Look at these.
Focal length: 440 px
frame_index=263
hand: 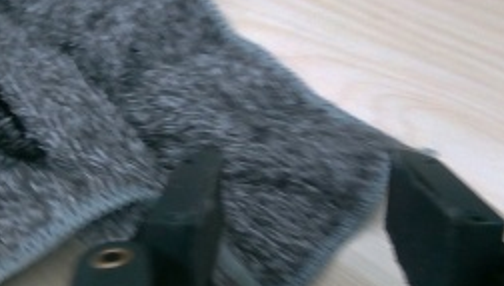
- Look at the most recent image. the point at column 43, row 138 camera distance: 6.7 inches
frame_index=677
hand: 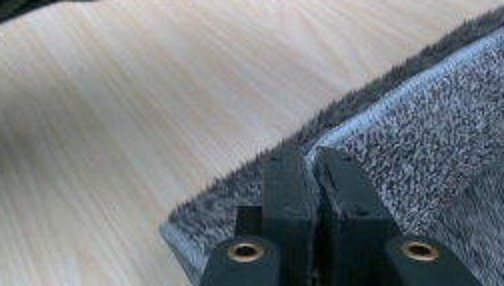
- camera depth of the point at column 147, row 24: 11.5 inches
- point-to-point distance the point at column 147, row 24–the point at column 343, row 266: 9.9 inches
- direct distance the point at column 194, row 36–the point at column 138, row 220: 5.4 inches
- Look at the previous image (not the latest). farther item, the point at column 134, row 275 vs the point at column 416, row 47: the point at column 416, row 47
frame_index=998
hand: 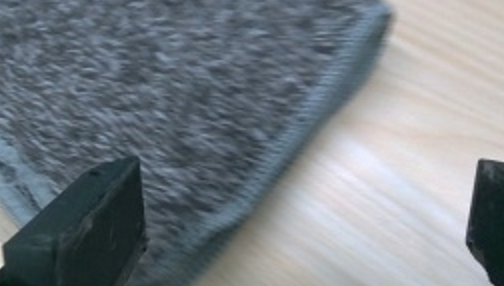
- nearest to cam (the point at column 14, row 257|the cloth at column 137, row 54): the point at column 14, row 257
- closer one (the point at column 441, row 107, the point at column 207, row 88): the point at column 207, row 88
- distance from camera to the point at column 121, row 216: 3.1 inches
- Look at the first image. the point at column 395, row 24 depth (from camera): 8.1 inches
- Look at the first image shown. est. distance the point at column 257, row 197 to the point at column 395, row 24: 4.3 inches
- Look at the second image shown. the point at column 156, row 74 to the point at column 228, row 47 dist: 1.9 inches
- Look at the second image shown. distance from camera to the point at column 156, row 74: 10.2 inches
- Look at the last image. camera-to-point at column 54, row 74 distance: 5.5 inches
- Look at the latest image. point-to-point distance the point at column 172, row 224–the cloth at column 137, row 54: 2.3 inches
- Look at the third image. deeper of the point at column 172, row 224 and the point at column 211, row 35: the point at column 211, row 35
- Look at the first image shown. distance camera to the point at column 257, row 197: 6.4 inches
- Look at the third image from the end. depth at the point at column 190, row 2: 8.5 inches
